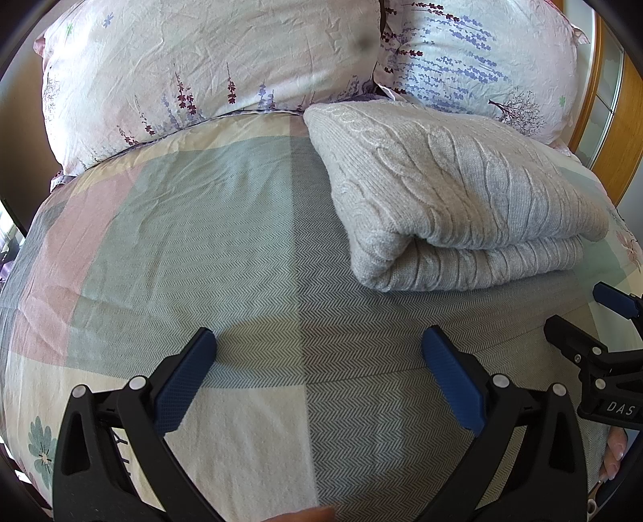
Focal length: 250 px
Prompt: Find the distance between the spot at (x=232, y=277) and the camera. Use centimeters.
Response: 12.1 centimeters

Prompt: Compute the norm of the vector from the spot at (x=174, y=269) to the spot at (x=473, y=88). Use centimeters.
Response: 38.0 centimeters

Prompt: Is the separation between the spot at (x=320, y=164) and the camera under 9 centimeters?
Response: No

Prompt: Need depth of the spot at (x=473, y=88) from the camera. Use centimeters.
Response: 21.4 centimeters

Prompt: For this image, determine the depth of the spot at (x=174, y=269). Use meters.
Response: 0.123 meters

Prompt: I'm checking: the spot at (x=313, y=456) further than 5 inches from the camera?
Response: No

